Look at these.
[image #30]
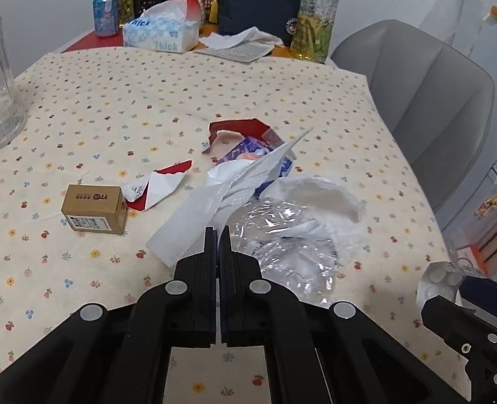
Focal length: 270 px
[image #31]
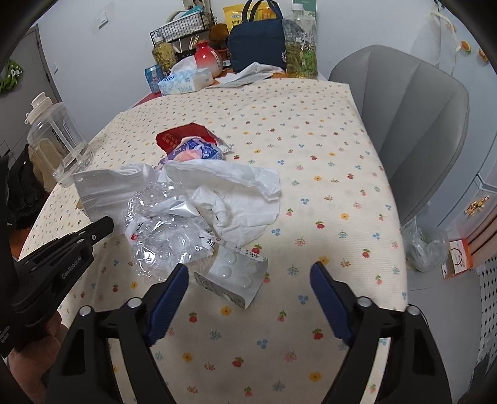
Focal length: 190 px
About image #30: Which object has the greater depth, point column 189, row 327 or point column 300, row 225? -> point column 300, row 225
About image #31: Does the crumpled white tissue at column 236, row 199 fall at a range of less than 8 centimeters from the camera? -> no
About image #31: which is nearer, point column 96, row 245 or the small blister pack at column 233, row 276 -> small blister pack at column 233, row 276
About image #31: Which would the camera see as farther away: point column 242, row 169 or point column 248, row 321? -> point column 242, row 169
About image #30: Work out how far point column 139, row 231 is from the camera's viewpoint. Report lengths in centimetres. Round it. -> 20
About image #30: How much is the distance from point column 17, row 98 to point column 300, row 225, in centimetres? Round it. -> 37
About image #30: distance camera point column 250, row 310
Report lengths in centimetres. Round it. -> 8
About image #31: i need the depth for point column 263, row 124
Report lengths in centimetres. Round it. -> 26
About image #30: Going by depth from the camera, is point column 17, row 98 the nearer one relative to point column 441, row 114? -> yes
